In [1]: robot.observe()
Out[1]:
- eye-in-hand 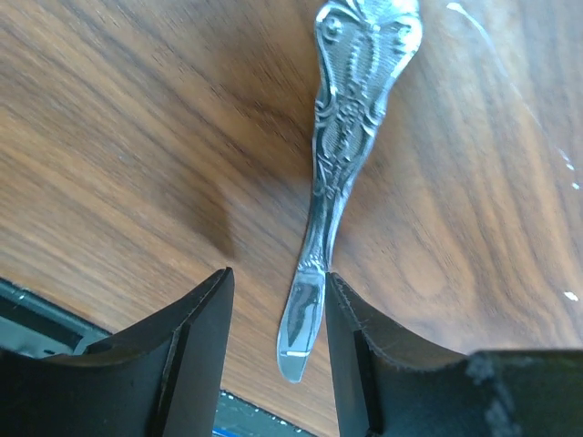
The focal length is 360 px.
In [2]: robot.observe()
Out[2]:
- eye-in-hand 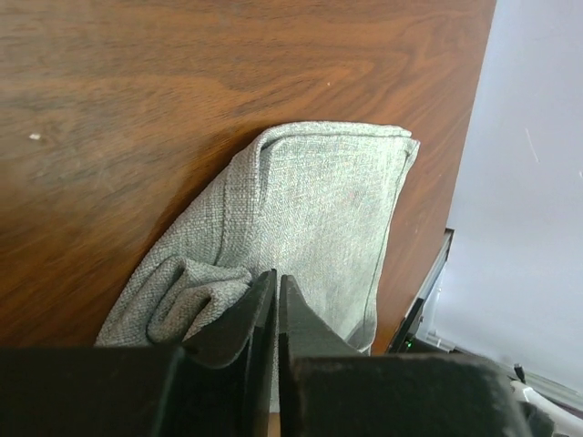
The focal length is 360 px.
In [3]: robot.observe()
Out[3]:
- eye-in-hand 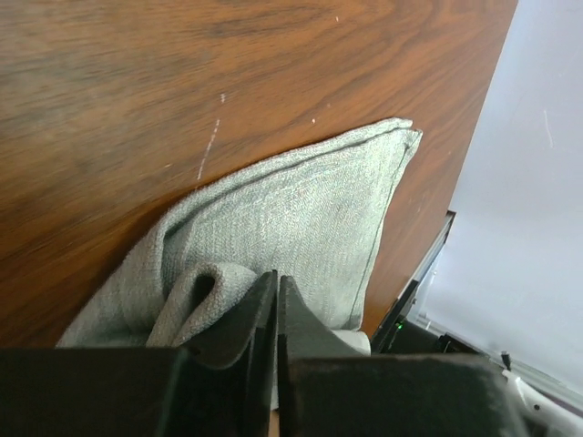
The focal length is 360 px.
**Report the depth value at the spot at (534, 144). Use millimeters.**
557 mm

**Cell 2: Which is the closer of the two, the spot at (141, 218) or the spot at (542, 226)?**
the spot at (141, 218)

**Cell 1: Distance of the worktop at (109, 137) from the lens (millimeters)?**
117 mm

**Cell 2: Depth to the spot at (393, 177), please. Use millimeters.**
272 mm

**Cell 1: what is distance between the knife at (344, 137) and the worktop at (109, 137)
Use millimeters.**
77 mm

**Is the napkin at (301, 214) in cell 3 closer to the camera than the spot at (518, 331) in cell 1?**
yep

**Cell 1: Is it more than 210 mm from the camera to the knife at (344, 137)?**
nope

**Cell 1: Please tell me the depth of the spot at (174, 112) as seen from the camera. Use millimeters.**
110 mm

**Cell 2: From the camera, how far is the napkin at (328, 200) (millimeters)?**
190 mm

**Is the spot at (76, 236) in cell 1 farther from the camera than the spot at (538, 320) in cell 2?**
nope

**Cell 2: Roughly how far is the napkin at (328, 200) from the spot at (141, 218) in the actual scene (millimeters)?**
110 mm

